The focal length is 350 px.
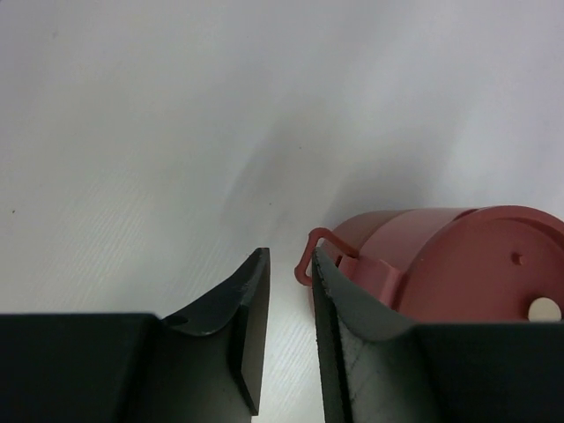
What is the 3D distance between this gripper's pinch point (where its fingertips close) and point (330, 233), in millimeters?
79

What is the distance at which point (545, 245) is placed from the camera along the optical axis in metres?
0.20

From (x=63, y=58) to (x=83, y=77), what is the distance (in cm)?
2.1

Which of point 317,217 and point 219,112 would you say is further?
point 317,217

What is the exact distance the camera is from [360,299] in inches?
3.54

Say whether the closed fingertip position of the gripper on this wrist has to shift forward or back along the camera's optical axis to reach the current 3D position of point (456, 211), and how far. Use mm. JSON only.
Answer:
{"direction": "forward", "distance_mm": 44}

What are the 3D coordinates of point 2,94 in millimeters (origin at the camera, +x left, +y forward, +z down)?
(226, 271, -93)

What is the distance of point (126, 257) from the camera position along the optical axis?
29.2cm

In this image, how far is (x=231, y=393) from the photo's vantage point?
70mm

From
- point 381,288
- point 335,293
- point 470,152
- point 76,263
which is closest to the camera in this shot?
point 335,293

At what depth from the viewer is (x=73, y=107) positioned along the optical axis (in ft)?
0.93

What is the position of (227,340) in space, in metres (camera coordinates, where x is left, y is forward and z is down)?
(0.011, 0.065, 0.024)

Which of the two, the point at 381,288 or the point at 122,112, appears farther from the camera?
the point at 122,112

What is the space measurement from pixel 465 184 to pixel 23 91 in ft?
1.39

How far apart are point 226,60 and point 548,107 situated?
0.37 meters

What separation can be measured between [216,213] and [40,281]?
0.495ft

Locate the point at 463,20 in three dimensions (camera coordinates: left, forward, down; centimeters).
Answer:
(-19.3, 37.3, -21.0)

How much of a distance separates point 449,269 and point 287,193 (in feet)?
0.57

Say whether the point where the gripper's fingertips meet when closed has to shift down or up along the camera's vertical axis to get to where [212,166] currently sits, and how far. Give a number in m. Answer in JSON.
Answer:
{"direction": "up", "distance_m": 0.060}

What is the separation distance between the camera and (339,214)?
33.8cm

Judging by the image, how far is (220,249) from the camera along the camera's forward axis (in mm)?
310

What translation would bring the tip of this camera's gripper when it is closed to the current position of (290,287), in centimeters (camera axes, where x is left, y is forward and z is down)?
(-0.3, 17.6, 5.2)

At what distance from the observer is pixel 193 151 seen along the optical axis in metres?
0.30

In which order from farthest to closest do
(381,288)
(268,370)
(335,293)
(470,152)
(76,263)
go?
(470,152), (268,370), (76,263), (381,288), (335,293)

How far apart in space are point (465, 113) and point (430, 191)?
97mm

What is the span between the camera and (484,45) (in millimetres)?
379

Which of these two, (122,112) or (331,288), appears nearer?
(331,288)
